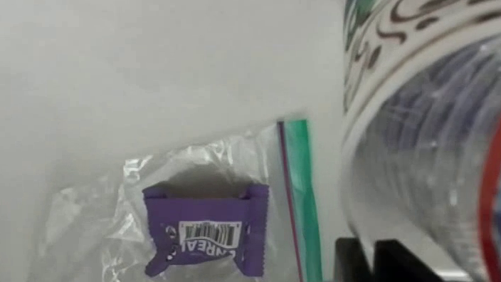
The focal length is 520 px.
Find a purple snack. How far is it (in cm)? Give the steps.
Location: (204, 230)
Edge pixels: (149, 230), (265, 230)
Size in the image = 265 - 149 = 116 px
True size ≈ 5.8 cm
Distance = focal length * true size / size in the image = 520 * 5.8 / 116 = 26.0 cm
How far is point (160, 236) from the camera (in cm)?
26.0
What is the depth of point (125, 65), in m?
0.23
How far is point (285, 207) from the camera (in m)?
0.28
